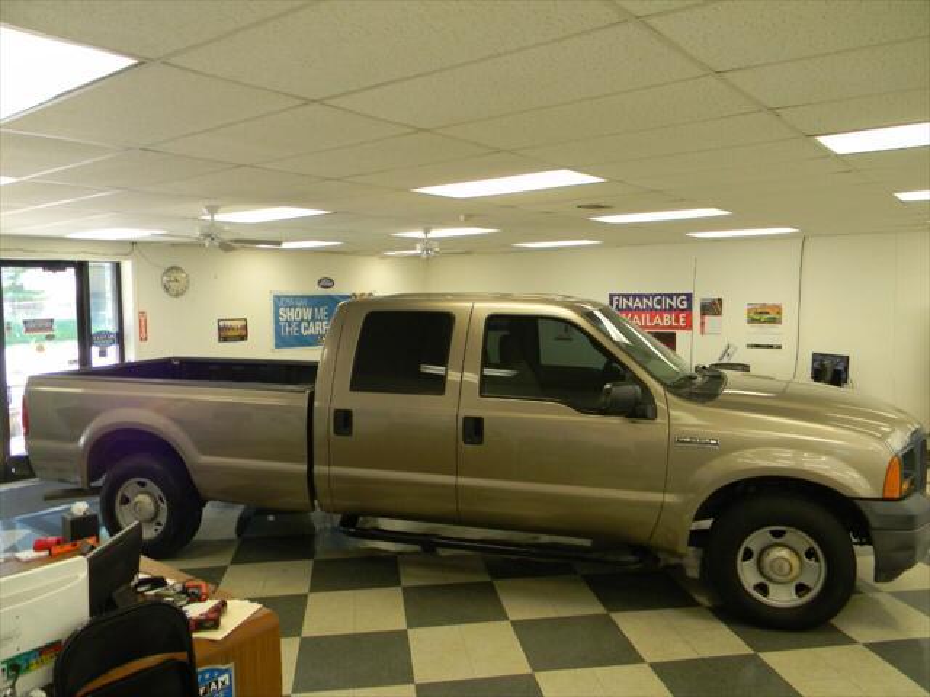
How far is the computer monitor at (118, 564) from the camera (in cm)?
187.1
